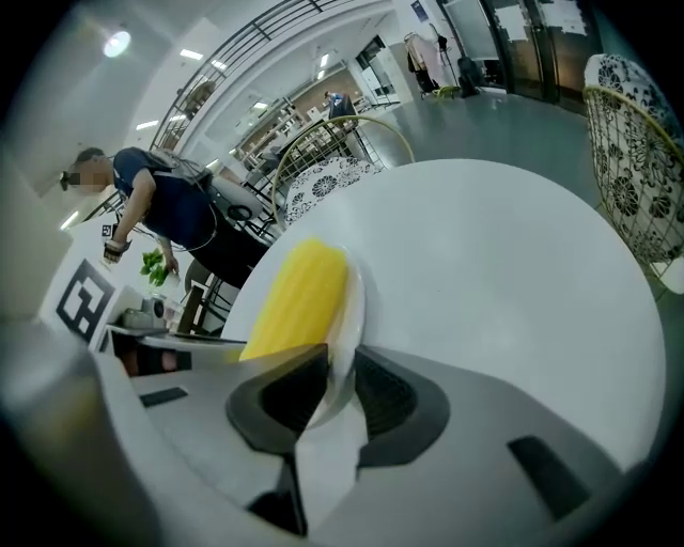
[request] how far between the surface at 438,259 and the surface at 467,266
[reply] 23mm.
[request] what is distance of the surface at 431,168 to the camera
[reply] 167mm.
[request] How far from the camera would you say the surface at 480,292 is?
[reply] 92mm.
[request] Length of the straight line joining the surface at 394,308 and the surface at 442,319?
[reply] 37mm.
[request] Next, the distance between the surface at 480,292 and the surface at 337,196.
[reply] 228mm.
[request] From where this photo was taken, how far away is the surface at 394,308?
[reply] 122mm.
